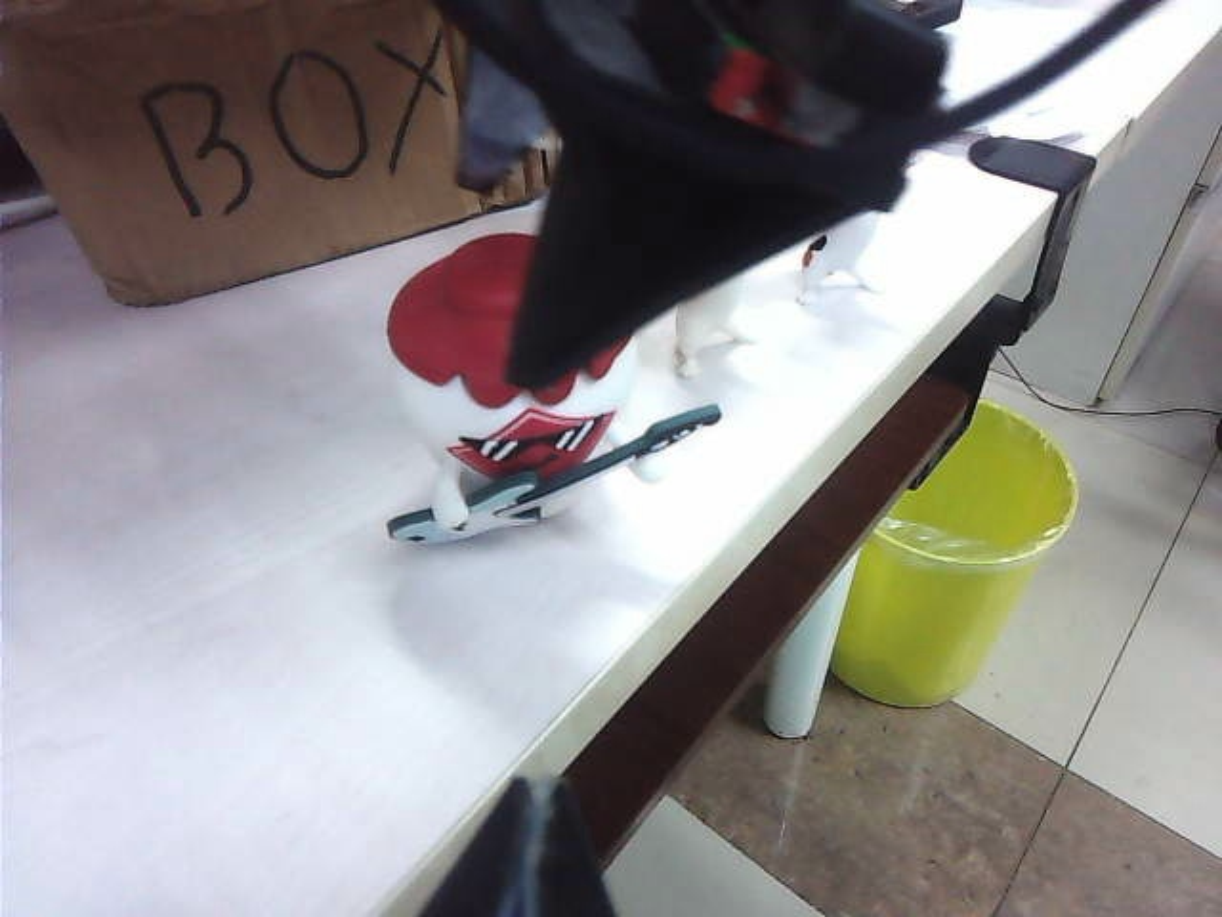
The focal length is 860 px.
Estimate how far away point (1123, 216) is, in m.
1.137
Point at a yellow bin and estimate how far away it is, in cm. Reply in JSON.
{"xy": [955, 554], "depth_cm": 83.8}
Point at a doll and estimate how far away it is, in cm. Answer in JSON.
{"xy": [506, 411], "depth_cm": 20.4}
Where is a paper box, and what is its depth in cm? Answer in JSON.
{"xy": [249, 153], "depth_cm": 32.0}
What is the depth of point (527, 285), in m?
0.168
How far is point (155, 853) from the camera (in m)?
0.184
